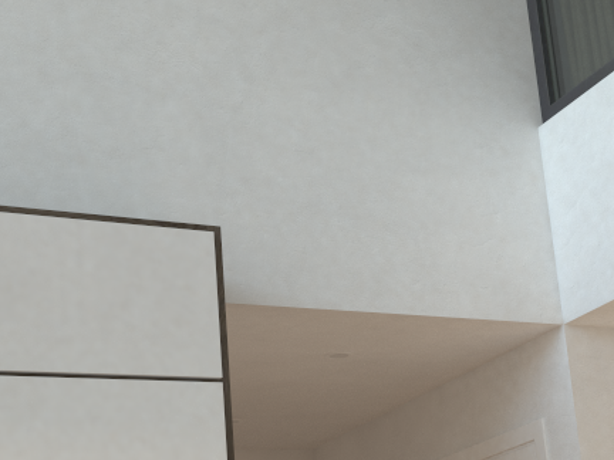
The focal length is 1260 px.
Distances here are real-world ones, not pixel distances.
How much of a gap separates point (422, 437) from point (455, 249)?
3.71ft

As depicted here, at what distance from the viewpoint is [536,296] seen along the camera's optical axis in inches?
159

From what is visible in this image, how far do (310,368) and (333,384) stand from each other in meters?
0.27

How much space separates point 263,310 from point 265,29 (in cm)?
89

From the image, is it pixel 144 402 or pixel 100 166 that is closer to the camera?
pixel 144 402

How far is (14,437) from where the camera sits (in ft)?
9.36

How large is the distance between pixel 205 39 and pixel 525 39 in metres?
1.19

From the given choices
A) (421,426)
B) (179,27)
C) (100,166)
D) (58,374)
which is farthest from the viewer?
(421,426)

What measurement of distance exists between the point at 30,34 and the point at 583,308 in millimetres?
1829

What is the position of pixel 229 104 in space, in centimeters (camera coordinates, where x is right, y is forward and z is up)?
(-22, 381, 37)

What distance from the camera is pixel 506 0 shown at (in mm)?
4423

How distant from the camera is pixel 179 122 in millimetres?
3714

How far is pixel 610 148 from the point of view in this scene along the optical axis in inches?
154

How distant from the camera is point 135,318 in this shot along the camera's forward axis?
10.1 feet

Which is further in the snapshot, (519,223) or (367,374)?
(367,374)

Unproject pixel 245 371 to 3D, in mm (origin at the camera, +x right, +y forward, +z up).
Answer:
(-209, 4300, -481)

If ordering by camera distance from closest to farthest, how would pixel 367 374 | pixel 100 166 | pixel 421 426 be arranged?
pixel 100 166, pixel 367 374, pixel 421 426

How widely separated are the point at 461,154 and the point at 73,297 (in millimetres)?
1554

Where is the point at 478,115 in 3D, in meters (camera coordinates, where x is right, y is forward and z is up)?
(0.57, 4.19, 0.38)

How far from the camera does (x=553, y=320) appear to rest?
4.02m

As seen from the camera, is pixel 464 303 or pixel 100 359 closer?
pixel 100 359

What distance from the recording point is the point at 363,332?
13.0 ft

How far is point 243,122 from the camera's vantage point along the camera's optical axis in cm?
380
